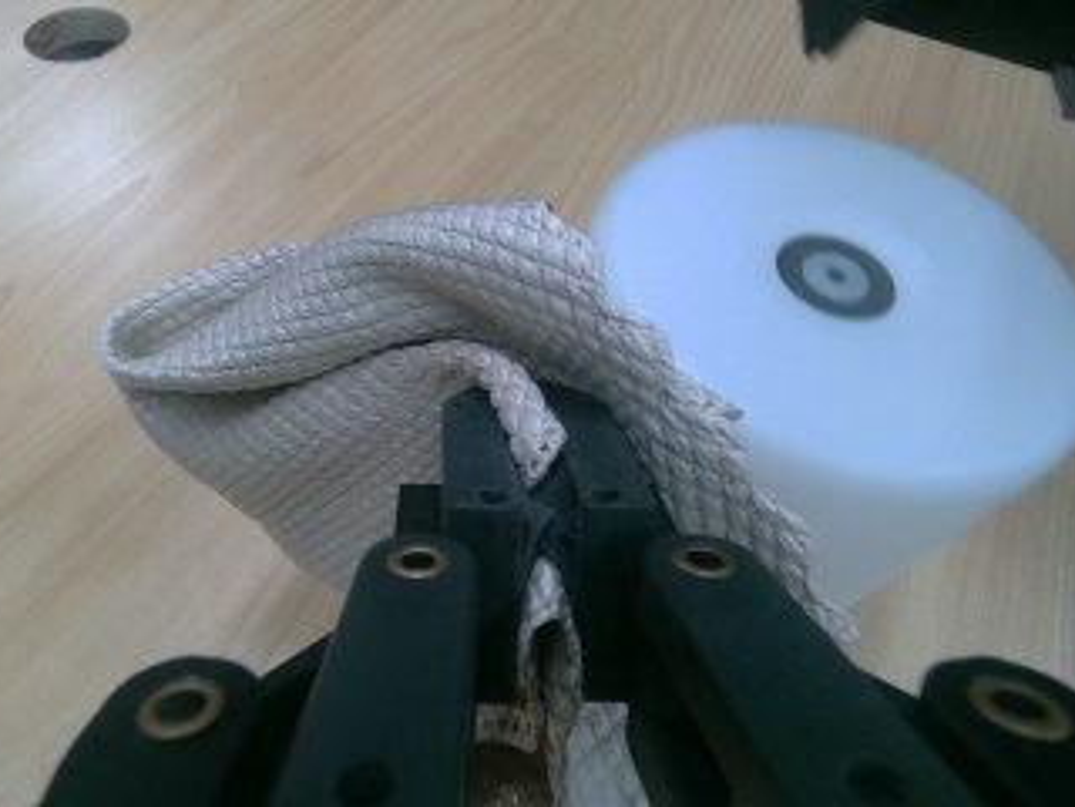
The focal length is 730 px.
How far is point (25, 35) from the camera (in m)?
0.355
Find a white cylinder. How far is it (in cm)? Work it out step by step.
Position in the image: (871, 337)
Endpoints: (727, 125), (997, 502)
Size in the image = √((997 - 727)² + (502 - 125)²) = 464 px
Actual size ≈ 7.8 cm
Distance from the camera = focal length × actual size / size in the image = 730 × 7.8 / 464 = 12.3 cm
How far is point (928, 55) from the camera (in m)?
0.383
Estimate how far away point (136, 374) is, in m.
0.114
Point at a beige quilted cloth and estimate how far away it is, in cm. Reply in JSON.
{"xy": [354, 381], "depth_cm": 10.0}
